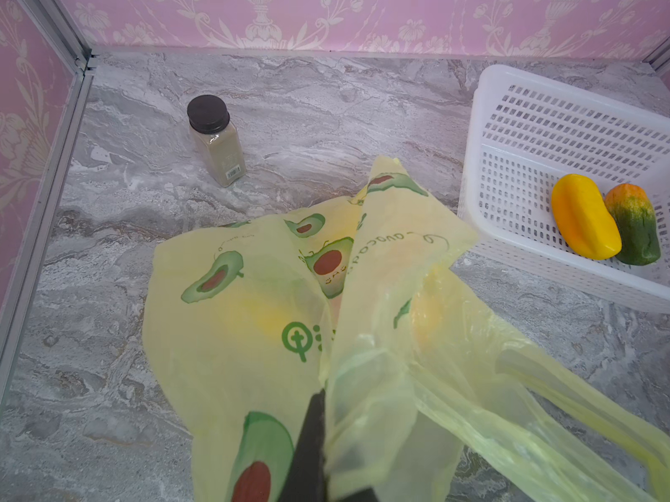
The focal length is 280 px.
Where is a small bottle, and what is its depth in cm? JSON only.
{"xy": [215, 133], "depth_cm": 31.7}
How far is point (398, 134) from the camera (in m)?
0.47
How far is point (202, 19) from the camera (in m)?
0.48
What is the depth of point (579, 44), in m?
0.60
